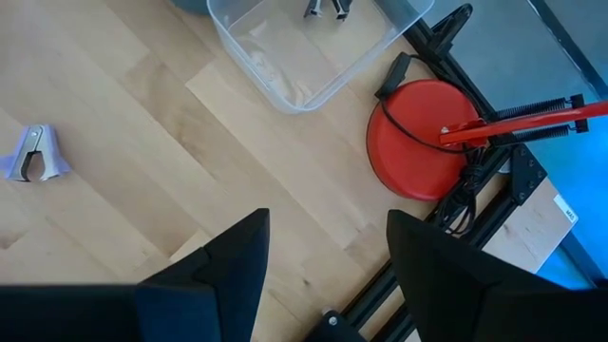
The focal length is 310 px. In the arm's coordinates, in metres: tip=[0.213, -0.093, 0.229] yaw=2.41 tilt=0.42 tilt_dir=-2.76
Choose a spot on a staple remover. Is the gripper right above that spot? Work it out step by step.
Staple remover: at (34, 156)
Where the gripper would land: (270, 189)
Error right in the picture ≈ -0.228 m
Error up in the picture ≈ 0.034 m
Picture right, in the arm's axes = (cos(yaw), sin(yaw)) = (cos(2.41), sin(2.41)) = (-0.744, 0.668)
Picture up, in the arm's axes = (-sin(yaw), cos(yaw)) = (-0.668, -0.744)
Move = error right × picture right + error up × picture up = -0.228 × (-0.744, 0.668) + 0.034 × (-0.668, -0.744) = (0.147, -0.178) m
New position = tip + move = (0.213, -0.093) + (0.147, -0.178) = (0.360, -0.271) m
Length of the move = √(0.147² + (-0.178)²) = 0.231 m
Lined up (within 0.02 m)? 0.231 ≥ 0.02, so no
